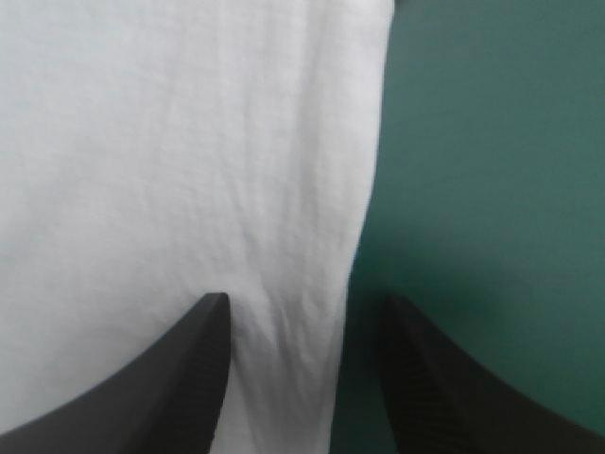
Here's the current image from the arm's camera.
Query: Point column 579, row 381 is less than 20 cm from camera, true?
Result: Yes.
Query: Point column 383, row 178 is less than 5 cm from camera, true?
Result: No.
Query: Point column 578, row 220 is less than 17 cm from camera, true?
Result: Yes.
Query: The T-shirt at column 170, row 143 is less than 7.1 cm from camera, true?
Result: No.
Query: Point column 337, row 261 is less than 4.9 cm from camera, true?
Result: No.
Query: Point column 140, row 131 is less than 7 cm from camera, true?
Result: No.
